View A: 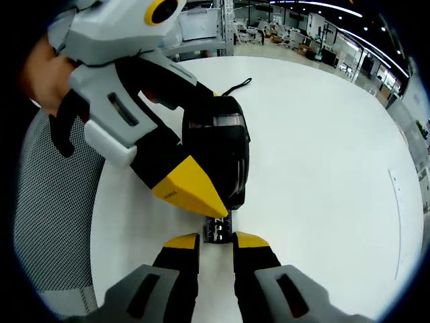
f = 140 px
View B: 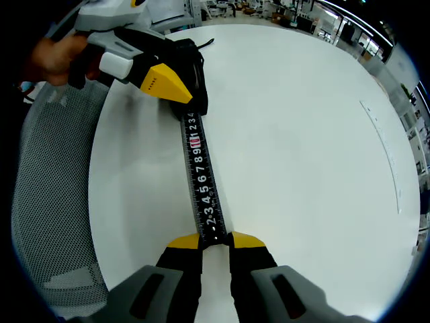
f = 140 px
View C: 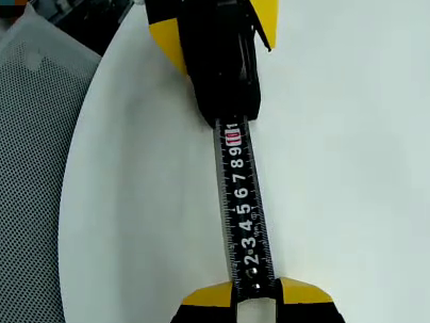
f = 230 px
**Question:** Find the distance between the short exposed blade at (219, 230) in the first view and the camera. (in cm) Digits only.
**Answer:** 11.7

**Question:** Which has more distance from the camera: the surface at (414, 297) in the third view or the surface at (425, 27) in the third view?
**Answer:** surface at (425, 27) in the third view

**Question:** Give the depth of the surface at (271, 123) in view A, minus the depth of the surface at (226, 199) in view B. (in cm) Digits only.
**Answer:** 5.7

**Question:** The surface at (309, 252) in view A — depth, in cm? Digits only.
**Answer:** 10.8

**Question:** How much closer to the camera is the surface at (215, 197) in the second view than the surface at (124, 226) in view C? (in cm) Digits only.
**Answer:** 3.4

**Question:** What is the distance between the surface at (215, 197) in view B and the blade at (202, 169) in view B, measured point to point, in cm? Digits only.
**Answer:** 2.8

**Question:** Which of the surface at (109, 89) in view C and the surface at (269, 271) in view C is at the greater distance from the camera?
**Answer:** surface at (109, 89) in view C

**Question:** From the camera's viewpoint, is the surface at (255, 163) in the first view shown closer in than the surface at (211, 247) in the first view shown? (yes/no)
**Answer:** No.

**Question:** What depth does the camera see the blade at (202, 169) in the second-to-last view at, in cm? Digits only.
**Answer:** 12.9

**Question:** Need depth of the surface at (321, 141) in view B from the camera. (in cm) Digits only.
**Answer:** 15.2

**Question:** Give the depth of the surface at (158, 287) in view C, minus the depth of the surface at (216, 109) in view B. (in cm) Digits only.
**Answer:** -3.9

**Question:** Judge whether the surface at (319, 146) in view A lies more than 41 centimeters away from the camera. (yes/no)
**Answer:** No.

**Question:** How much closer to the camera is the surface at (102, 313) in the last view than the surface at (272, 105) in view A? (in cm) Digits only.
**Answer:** 8.4

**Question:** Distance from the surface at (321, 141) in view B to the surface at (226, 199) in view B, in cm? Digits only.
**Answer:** 14.9

